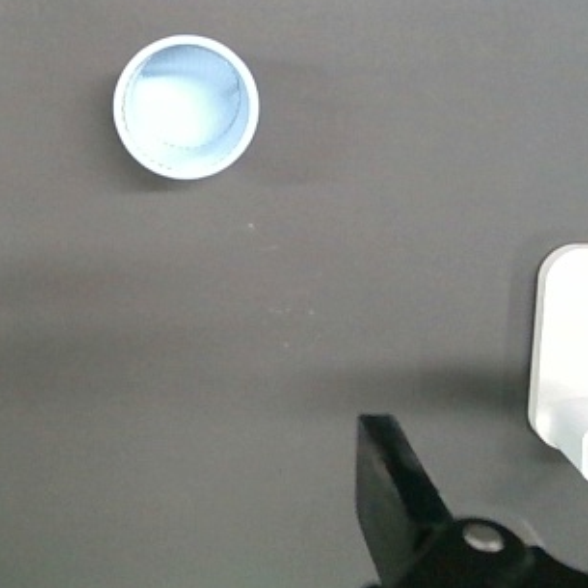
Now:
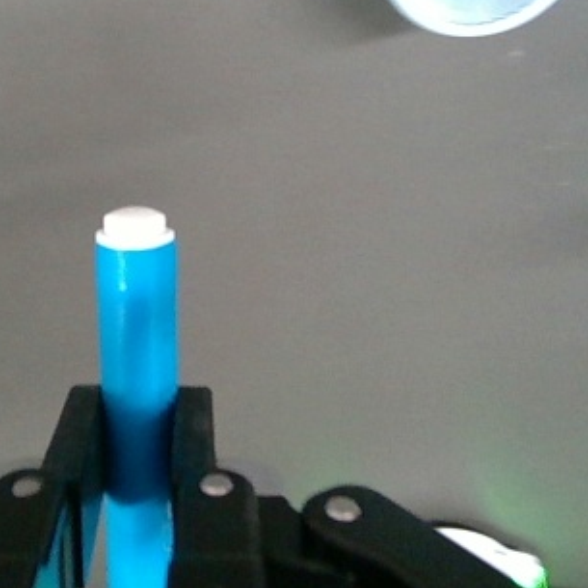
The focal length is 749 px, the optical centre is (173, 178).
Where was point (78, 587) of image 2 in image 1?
on the gripper
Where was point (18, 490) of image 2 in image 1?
on the gripper
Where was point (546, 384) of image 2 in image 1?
[268, 546]
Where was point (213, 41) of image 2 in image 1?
[18, 166]
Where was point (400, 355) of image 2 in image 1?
[139, 487]
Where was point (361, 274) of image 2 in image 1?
[112, 396]
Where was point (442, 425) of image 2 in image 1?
[172, 572]
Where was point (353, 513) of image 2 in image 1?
on the gripper
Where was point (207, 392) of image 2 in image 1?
on the gripper
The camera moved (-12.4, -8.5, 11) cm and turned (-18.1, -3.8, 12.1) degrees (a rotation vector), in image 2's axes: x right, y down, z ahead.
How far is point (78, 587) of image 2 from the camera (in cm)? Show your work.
Match in image 1: it moves with the camera, so can't triangulate
Depth by eye: about 13.4 cm
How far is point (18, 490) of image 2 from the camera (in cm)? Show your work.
Match in image 1: it moves with the camera, so can't triangulate
Depth by eye: about 11.7 cm
